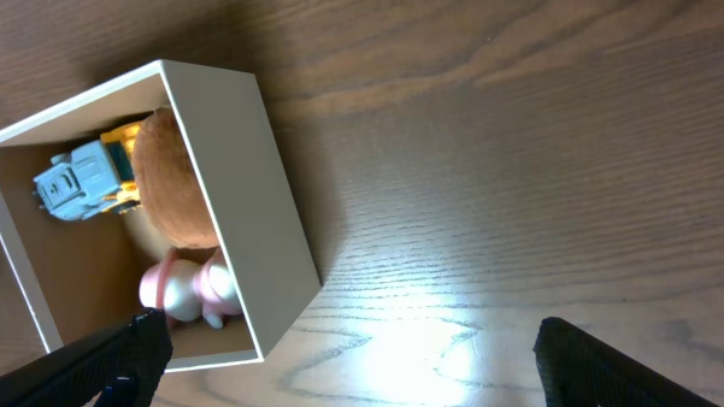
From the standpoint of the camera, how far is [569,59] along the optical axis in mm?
252

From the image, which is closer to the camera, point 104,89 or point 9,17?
point 104,89

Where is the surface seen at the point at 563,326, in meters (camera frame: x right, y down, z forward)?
(0.045, 0.028, 0.089)

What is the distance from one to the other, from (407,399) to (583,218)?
0.669 feet

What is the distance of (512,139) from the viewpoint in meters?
0.270

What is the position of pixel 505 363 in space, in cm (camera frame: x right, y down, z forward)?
(11.1, 12.4, 30.6)

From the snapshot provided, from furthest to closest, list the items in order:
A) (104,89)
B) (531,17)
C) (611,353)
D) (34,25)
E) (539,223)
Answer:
(34,25) > (539,223) > (531,17) > (104,89) > (611,353)

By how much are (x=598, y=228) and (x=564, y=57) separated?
0.381 feet

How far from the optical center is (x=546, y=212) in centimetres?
27.5

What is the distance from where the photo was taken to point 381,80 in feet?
0.931

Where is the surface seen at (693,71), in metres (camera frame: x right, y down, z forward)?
(0.198, -0.079, 0.237)

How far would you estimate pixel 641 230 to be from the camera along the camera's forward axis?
263 mm

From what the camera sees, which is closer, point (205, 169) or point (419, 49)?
point (205, 169)

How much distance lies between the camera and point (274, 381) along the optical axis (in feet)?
1.209

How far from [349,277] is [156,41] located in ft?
0.844

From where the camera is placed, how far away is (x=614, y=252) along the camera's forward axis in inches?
10.63

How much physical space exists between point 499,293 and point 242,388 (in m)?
0.262

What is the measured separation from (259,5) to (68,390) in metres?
0.296

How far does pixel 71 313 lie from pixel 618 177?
434 millimetres

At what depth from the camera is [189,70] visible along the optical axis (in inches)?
9.51

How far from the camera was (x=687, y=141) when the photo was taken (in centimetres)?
24.6

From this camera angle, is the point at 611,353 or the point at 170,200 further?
the point at 170,200

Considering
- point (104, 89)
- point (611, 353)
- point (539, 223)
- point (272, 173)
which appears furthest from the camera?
point (272, 173)
